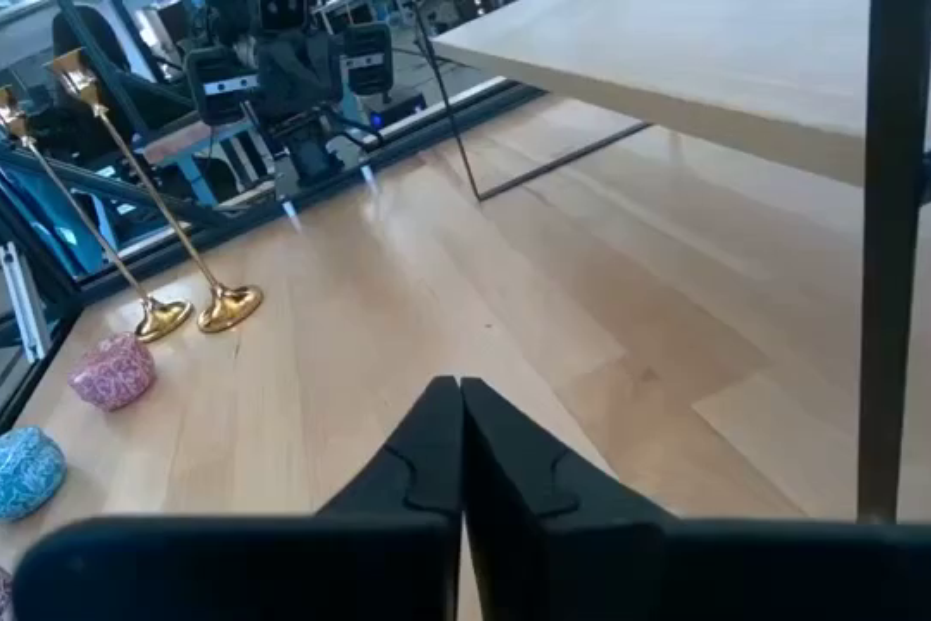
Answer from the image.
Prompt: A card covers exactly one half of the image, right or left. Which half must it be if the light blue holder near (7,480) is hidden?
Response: Left

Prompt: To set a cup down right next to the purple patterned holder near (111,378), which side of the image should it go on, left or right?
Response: Left

